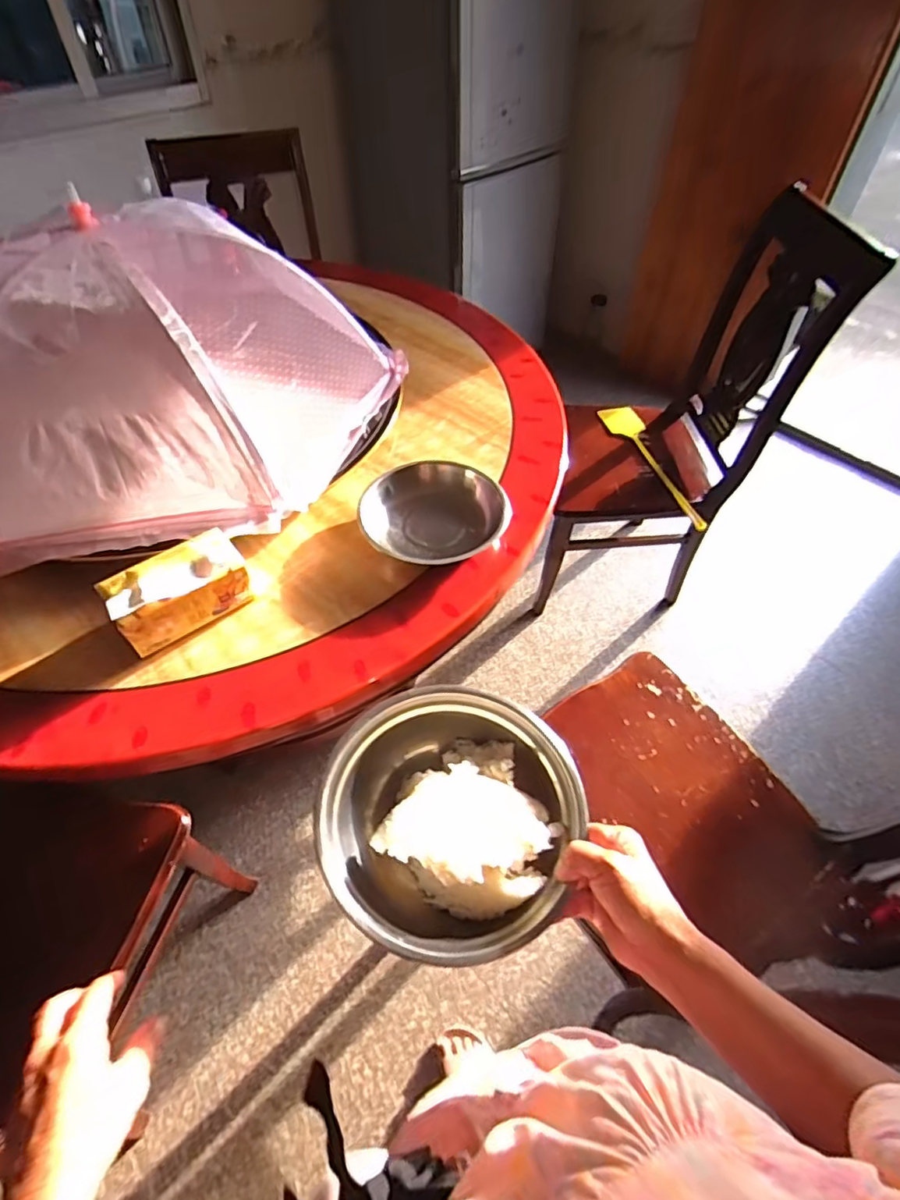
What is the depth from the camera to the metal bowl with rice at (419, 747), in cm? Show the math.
Opposite edges: (450, 686), (450, 968)
Physical size across the view ~ 22.8 cm
Size in the image = 968 - 686 = 282 px
Focal length ~ 580 px
Depth = focal length * physical size / size in the image = 580 * 22.8 / 282 = 46.9 cm
